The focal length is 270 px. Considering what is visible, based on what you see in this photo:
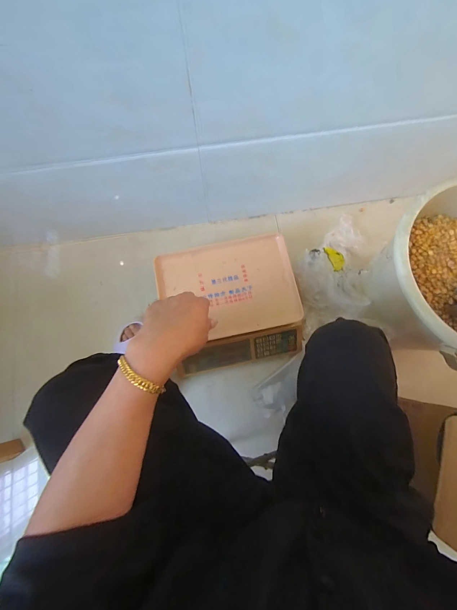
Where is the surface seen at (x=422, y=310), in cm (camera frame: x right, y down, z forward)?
(32.8, 0.9, 45.9)

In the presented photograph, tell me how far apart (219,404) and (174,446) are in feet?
1.233

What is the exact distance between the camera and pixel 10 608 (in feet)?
0.624

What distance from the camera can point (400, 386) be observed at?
674 millimetres

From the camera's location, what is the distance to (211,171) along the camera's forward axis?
63.1 centimetres

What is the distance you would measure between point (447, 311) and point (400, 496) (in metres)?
0.366

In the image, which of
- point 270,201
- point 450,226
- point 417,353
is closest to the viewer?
point 450,226

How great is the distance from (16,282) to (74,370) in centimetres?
65.5

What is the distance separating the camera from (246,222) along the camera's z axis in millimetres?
830

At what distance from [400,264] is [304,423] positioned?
31.7cm

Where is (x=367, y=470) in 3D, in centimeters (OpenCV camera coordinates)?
(17.1, 20.2, 33.4)

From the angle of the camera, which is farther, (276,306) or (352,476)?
(276,306)

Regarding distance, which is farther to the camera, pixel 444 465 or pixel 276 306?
pixel 276 306

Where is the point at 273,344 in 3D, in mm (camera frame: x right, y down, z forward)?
(116, 102, 701)

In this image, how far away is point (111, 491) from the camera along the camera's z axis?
0.780ft

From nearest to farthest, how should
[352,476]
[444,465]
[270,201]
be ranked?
[352,476]
[444,465]
[270,201]

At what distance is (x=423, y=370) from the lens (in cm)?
68.0

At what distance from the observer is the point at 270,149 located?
623mm

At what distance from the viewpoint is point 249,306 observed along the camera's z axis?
0.661 m

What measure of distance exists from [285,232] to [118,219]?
0.536 m

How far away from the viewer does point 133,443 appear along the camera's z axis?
26.0 centimetres

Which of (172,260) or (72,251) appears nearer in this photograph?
(172,260)

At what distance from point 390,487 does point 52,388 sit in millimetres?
411
